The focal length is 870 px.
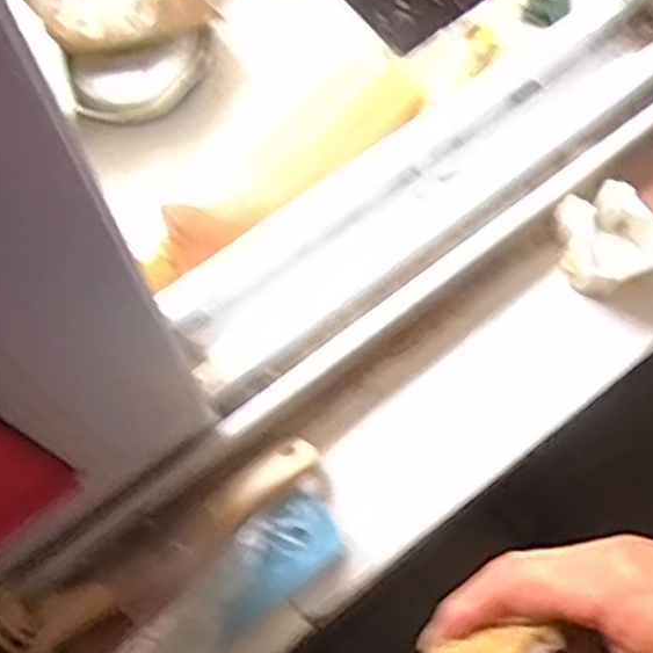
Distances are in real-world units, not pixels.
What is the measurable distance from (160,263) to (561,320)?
0.743ft

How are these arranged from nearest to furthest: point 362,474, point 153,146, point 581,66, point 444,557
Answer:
point 362,474
point 581,66
point 444,557
point 153,146

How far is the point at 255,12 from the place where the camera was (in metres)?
1.823

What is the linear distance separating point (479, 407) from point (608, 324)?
0.086m

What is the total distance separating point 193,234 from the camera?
47.7cm

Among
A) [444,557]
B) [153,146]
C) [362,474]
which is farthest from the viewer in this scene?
[153,146]

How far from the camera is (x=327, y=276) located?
49.1 cm

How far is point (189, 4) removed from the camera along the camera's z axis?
1.616m

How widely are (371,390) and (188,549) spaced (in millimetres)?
125

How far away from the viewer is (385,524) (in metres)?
0.448

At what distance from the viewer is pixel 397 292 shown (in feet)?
1.546

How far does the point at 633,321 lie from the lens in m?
0.476

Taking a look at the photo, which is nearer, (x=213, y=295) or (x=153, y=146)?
(x=213, y=295)

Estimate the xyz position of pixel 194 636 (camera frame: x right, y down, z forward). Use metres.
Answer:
(-0.058, 0.136, 0.384)

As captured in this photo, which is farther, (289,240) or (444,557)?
(444,557)

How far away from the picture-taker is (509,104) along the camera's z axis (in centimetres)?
51.4

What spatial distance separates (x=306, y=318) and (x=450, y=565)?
32.94 inches

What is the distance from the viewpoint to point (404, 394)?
469 mm

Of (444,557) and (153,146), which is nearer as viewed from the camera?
(444,557)

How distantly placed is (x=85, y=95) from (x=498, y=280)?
130.1 centimetres

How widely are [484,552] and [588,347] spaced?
2.630ft

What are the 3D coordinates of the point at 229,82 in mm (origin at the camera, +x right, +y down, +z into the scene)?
(-188, -471, 1704)

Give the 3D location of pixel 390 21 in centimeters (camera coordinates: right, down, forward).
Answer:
(12.9, -61.2, 175.6)
